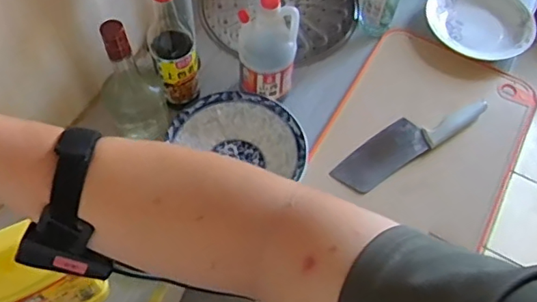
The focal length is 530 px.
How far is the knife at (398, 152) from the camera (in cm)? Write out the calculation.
Edge pixels: (348, 188), (482, 101)
Actual size parallel to the image plane ~ 26.2 cm
Apparent size = sqrt((482 - 348)**2 + (188 - 101)**2) = 160 px
Distance = focal length * actual size / apparent size = 530 * 26.2 / 160 = 86.8 cm
